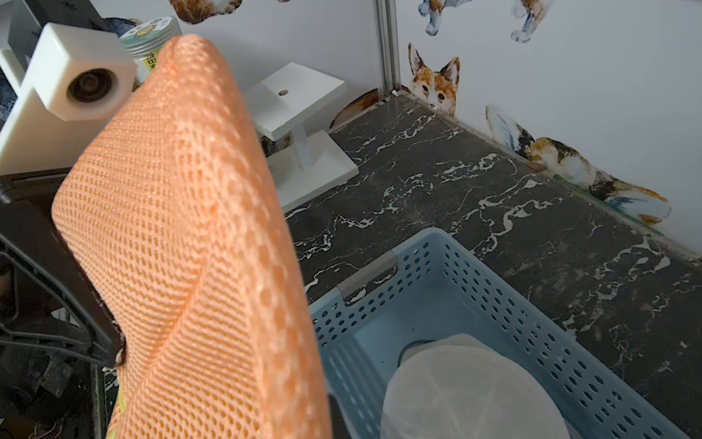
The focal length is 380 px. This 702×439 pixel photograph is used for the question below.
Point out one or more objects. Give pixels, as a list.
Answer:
- round white mesh bag (473, 428)

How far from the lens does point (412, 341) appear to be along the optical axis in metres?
0.478

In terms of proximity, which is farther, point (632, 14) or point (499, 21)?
point (499, 21)

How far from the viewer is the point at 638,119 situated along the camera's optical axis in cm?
50.8

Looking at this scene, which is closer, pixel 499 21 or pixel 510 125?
pixel 499 21

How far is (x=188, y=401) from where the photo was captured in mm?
111

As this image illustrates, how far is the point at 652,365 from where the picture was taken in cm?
43.7

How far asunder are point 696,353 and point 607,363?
0.274 ft

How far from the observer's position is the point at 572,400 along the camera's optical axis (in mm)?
414

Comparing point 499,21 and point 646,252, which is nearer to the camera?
point 646,252

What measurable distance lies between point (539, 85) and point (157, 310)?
0.625 metres

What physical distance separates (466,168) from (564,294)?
0.247 meters

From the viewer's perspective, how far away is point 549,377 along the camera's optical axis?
16.84 inches

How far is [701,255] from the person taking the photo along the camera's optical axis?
529 millimetres

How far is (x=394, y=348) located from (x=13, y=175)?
16.27 inches

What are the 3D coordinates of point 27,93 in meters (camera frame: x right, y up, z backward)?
(-0.141, 0.051, -0.145)

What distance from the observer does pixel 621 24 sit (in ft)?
1.534

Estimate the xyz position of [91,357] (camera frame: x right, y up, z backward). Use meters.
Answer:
(-0.119, -0.059, -0.161)
